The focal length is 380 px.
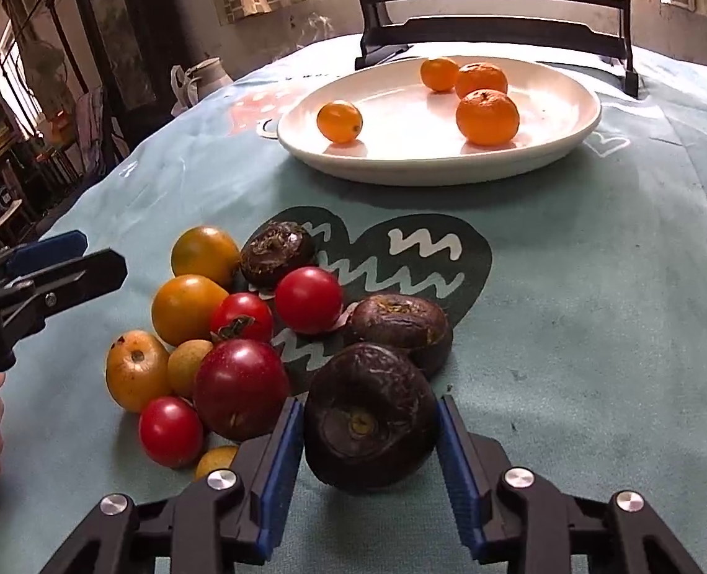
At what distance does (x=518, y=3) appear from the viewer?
2.491 feet

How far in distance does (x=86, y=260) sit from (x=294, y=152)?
149mm

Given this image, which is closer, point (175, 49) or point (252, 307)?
point (252, 307)

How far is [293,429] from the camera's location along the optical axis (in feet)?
0.33

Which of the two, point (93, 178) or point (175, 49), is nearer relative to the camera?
point (175, 49)

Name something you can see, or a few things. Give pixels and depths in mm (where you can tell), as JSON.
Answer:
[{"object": "worktop", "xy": [626, 339], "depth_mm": 126}, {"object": "white plate", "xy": [409, 152]}, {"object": "dark brown fruit", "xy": [370, 418], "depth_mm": 105}]

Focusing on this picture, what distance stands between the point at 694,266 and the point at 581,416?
0.11m

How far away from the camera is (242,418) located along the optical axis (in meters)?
0.12

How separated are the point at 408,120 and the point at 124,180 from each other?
1.061ft

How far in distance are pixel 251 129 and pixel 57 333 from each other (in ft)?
0.89

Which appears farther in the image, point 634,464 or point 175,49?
point 175,49

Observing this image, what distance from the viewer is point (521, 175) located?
0.718 ft

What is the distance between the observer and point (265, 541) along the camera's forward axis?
6.2 centimetres

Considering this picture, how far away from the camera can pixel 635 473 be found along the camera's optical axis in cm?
9.1

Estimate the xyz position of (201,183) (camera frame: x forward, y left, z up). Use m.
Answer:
(0.313, 0.136, 0.093)

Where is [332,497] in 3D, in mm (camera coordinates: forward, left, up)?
(120, 8, -74)

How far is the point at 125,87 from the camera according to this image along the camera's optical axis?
1.39 m

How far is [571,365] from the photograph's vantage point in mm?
128
